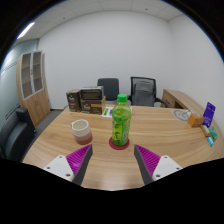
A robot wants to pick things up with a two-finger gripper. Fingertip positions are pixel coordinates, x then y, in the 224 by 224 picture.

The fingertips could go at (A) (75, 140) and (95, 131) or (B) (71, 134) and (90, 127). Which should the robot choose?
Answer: B

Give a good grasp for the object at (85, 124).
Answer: [[71, 133], [91, 127]]

